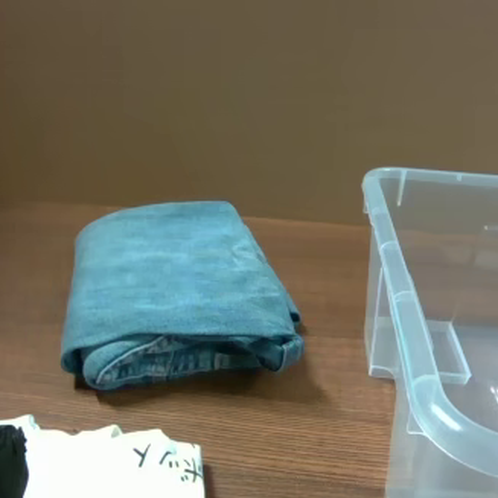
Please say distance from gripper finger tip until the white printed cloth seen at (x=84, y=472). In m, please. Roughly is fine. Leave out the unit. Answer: 0.19
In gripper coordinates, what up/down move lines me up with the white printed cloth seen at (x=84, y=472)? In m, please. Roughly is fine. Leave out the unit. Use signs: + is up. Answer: -0.13
